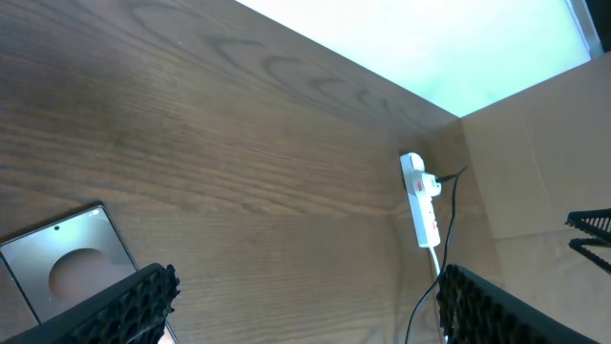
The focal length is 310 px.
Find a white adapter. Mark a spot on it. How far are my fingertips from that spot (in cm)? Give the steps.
Where the fingertips would meet: pixel (305, 282), depth ≈ 9.5 cm
White adapter: pixel (423, 186), depth ≈ 65.0 cm
Forward = object depth - fingertip depth = 65.0 - 9.5 = 55.5 cm
Right of the fingertips ≈ 24.2 cm
Down from the fingertips ≈ -0.4 cm
Total distance = √(forward² + right² + down²) = √(55.5² + 24.2² + (-0.4)²) = 60.5 cm
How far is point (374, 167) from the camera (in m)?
0.635
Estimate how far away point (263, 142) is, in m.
0.456
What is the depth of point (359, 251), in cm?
52.7
